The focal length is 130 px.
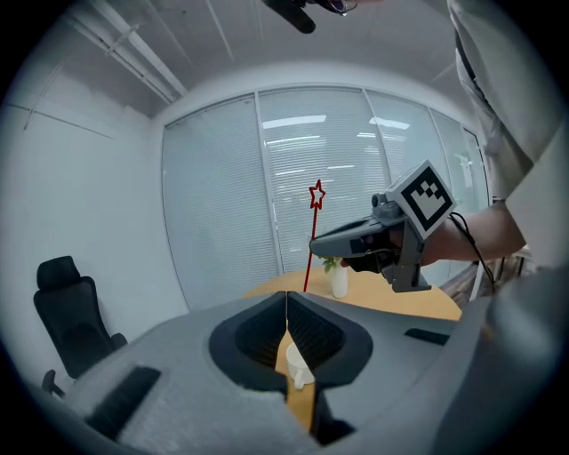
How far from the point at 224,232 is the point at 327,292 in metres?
0.919

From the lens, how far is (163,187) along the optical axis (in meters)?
1.063

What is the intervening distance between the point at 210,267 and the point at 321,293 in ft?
3.320

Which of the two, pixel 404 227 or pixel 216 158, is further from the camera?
pixel 216 158

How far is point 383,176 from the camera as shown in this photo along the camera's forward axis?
1.005m

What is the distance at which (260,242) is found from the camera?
1096 mm

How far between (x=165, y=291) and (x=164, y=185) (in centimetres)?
111.8

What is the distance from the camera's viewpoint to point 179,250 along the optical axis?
112.8 cm

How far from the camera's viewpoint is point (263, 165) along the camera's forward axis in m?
1.026

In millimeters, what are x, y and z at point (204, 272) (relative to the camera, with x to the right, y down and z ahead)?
(-777, 432, 1143)

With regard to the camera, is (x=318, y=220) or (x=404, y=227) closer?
(x=404, y=227)

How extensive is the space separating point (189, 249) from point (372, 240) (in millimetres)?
1424

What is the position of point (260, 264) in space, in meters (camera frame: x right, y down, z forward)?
(-0.213, 0.317, 1.118)

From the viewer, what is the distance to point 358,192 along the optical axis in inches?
40.48

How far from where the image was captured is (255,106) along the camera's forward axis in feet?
3.185

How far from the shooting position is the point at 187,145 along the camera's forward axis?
1.018 meters

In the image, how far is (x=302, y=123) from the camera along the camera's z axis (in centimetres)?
98.2

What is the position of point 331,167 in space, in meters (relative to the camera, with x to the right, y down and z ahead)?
(0.380, -0.495, 1.015)

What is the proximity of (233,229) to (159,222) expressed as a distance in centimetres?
83.0

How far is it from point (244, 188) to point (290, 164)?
0.424 m

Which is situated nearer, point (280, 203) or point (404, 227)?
point (404, 227)
